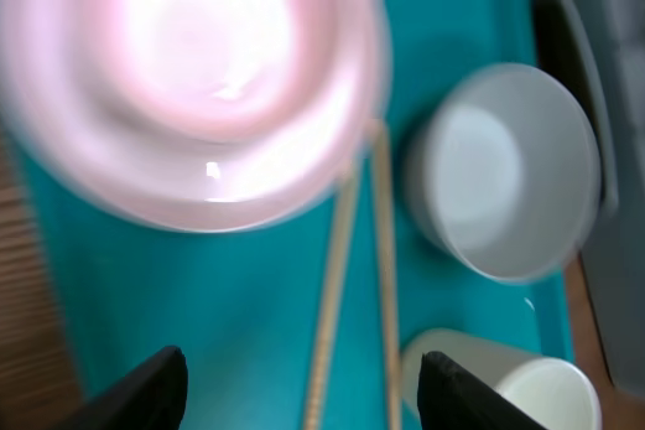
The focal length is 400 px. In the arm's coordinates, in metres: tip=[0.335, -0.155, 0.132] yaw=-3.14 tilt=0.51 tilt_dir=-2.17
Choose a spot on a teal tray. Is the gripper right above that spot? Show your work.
Teal tray: at (202, 293)
Where the gripper would land: (228, 273)
Gap right in the picture ~ -0.014 m
Gap up in the picture ~ -0.011 m
Picture right, in the arm's axes = (cos(yaw), sin(yaw)) = (cos(-3.14), sin(-3.14)) = (-1.000, -0.002)
Picture up, in the arm's axes = (-sin(yaw), cos(yaw)) = (0.002, -1.000)
Move = gap right * picture right + gap up * picture up = -0.014 * (-1.000, -0.002) + (-0.011) * (0.002, -1.000) = (0.014, 0.011) m
Goal = tip + move = (0.335, -0.155) + (0.014, 0.011) = (0.349, -0.144) m
Distance to move = sqrt(0.014**2 + 0.011**2) = 0.018 m
Lined up (within 0.02 m)? 0.018 < 0.02, so yes
